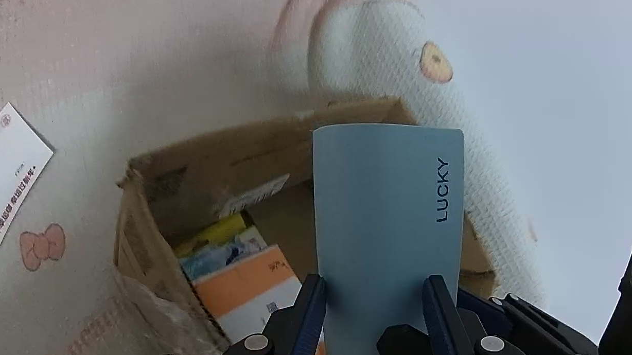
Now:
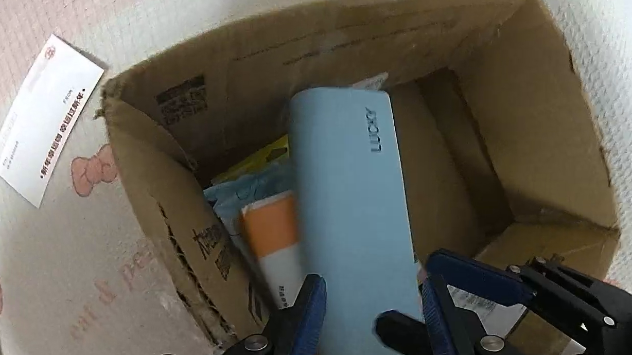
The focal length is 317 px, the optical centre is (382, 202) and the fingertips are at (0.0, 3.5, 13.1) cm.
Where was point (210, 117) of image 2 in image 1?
[174, 202]
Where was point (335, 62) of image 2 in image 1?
[259, 165]
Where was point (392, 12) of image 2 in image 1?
[301, 127]
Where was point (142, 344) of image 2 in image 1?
out of view
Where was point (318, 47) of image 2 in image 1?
[252, 153]
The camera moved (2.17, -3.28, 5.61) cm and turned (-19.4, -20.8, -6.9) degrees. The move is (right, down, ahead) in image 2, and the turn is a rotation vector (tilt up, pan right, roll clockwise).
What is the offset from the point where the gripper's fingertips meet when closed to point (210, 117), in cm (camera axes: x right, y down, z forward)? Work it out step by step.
Match in image 1: (174, 202)
Lens distortion: too large to triangulate
Depth ≈ 14.1 cm
Right of the camera ≈ -8.8 cm
Down from the camera ≈ -4.4 cm
From the fingertips = (right, down, depth) − fingertips = (-8.8, -4.4, 14.1) − (0.0, 3.5, 13.1) = (-8.8, -7.9, 1.0) cm
Would closing now pinch that exact spot? no
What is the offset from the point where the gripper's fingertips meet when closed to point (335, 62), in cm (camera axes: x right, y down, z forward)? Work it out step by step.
Match in image 1: (259, 165)
Lens distortion: too large to triangulate
Depth ≈ 16.6 cm
Right of the camera ≈ -2.7 cm
Down from the camera ≈ -8.0 cm
From the fingertips = (right, down, depth) − fingertips = (-2.7, -8.0, 16.6) − (0.0, 3.5, 13.1) = (-2.7, -11.5, 3.5) cm
Would closing now pinch that exact spot? no
